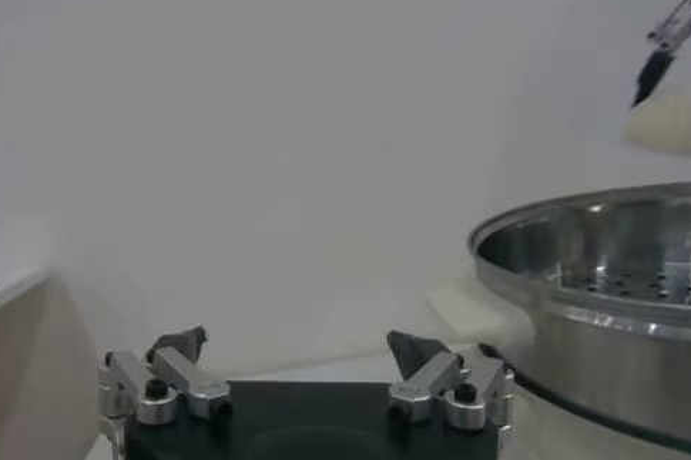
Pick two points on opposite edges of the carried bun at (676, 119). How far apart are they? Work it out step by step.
Physical size ≈ 5.3 cm
Endpoints: (673, 155), (680, 90)
Size in pixels = √((680 − 673)² + (155 − 90)²) = 65 px
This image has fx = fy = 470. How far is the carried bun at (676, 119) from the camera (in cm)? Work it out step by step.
Distance = focal length × physical size ÷ size in pixels = 470 × 5.3 ÷ 65 = 38.3 cm
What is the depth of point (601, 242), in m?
0.42
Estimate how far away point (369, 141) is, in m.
0.61
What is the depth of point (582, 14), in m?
0.57
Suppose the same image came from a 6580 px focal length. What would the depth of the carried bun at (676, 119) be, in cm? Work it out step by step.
Distance = focal length × physical size ÷ size in pixels = 6580 × 5.3 ÷ 65 = 536.5 cm
